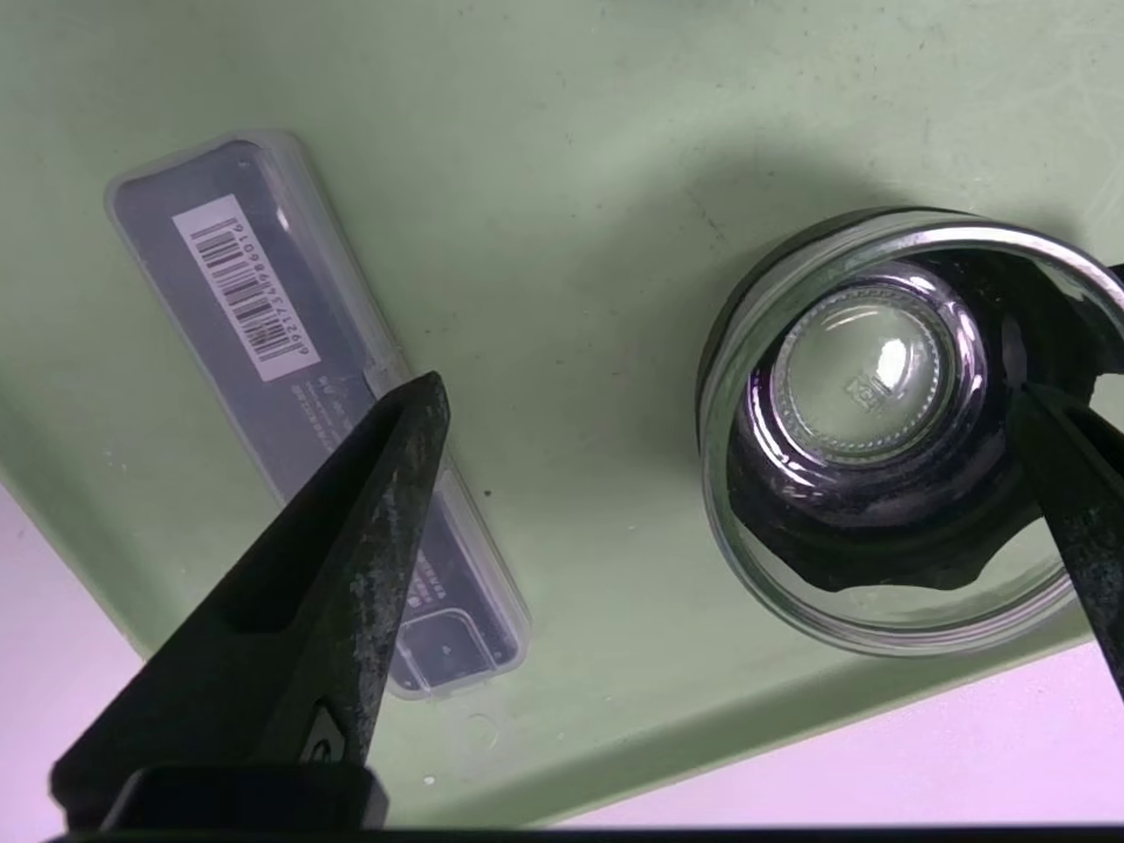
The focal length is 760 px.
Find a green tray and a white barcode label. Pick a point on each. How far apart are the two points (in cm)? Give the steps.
Green tray: pixel (571, 150), depth ≈ 15.0 cm
White barcode label: pixel (213, 226), depth ≈ 13.9 cm
Gap across the image ≈ 6.8 cm
Depth gap = 15.0 − 13.9 = 1.1 cm
Distance = √(gap across the image² + depth gap²) = √(6.8² + 1.1²) = 6.9 cm
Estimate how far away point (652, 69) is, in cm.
14.6
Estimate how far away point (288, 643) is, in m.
0.07
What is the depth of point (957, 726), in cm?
20.4
